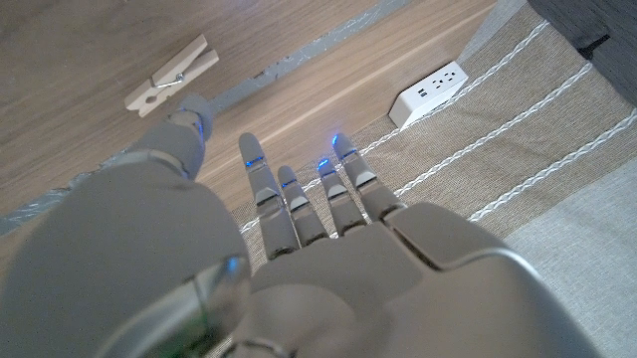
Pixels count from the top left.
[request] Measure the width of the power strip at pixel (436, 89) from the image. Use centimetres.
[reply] roughly 6.0 centimetres
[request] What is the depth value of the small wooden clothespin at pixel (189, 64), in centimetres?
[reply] roughly 16.3 centimetres
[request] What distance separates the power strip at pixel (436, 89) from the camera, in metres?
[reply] roughly 0.457 metres
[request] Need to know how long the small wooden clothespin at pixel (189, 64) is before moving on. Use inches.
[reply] roughly 2.5 inches
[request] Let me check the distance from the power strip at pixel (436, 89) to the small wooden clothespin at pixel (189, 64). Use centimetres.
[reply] roughly 46.2 centimetres
